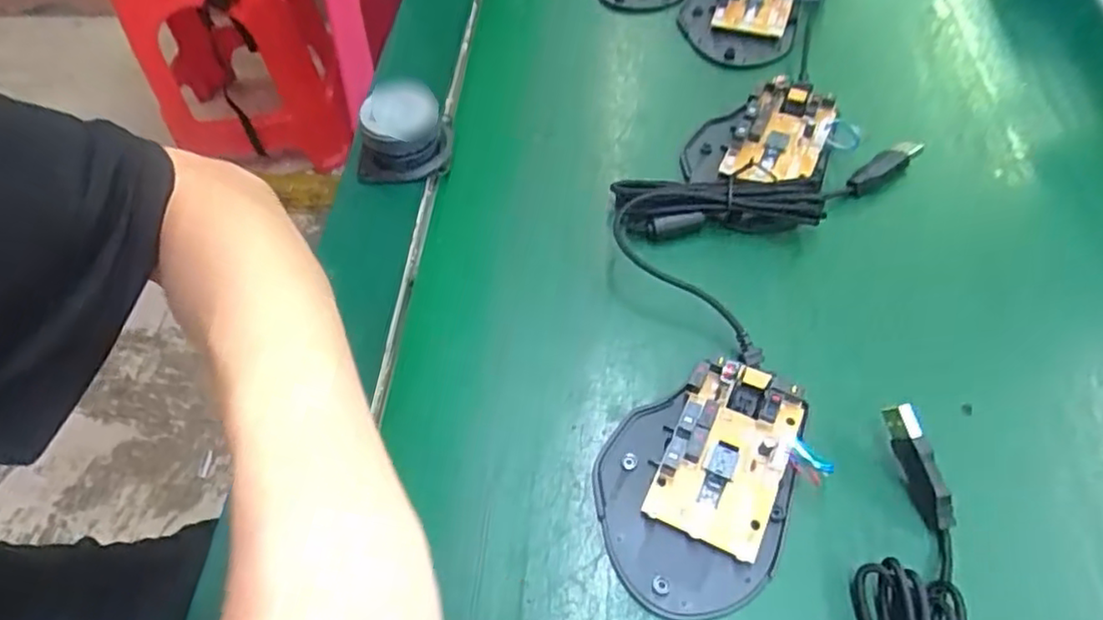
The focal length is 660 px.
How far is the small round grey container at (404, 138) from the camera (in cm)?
35.5
